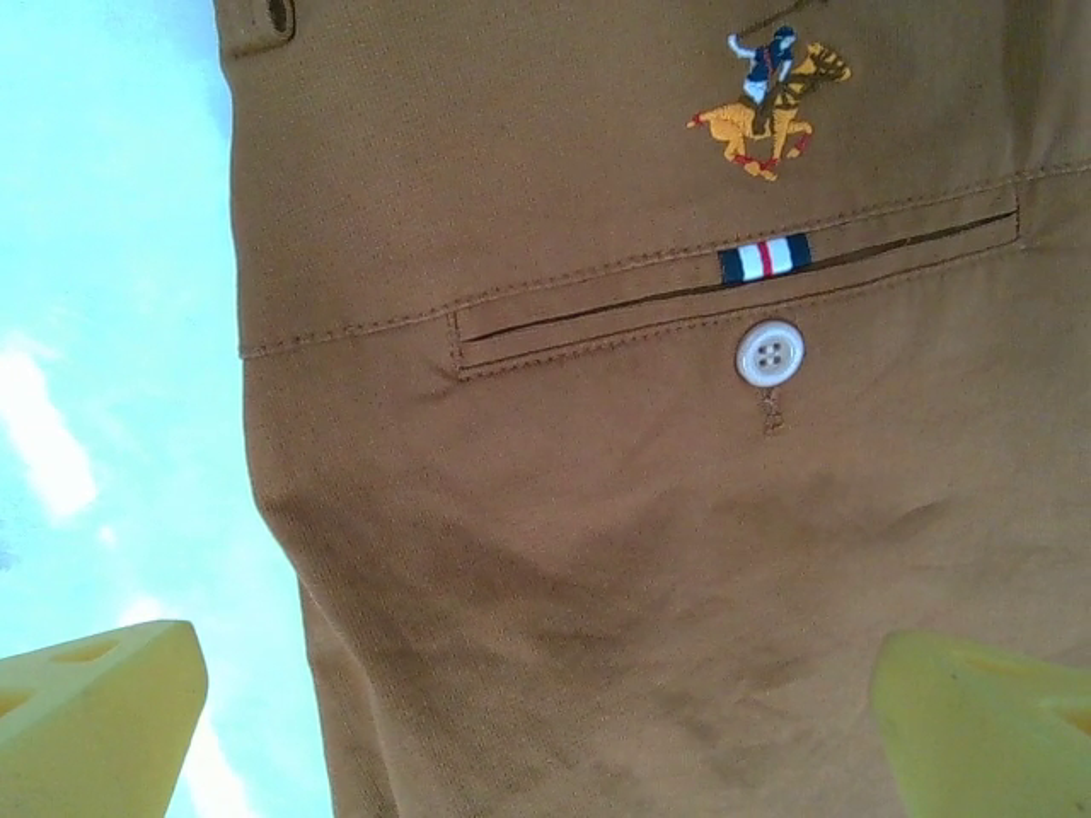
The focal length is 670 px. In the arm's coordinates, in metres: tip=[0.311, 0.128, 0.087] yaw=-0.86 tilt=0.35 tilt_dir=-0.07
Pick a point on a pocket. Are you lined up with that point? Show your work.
Pocket: pixel (733, 290)
Where the gripper would land: (464, 492)
Gap right in the image: about 0.071 m
Gap up in the image: about 0.049 m
Image right, in the arm's axes = (cos(yaw), sin(yaw)) = (cos(-0.86), sin(-0.86)) = (0.652, -0.758)
Image up, in the arm's axes = (-sin(yaw), cos(yaw)) = (0.758, 0.652)
Move = gap right * image right + gap up * image up = 0.071 * (0.652, -0.758) + 0.049 * (0.758, 0.652) = (0.083, -0.022) m
New position = tip + move = (0.311, 0.128) + (0.083, -0.022) = (0.394, 0.106) m
Distance to move = sqrt(0.083^2 + (-0.022)^2) = 0.086 m
Lined up (within 0.02 m)? 0.086 >= 0.02, so no
